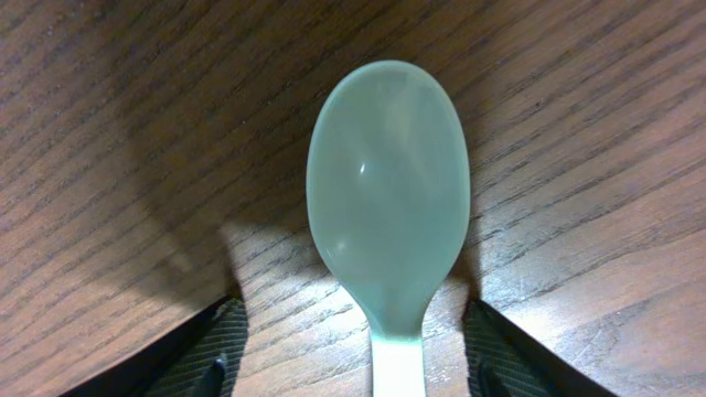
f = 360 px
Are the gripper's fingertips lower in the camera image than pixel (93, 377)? No.
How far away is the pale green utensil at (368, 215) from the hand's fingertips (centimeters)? 3.9 cm from the fingertips.
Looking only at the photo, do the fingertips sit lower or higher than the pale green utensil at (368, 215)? In the photo, the fingertips appear lower than the pale green utensil at (368, 215).
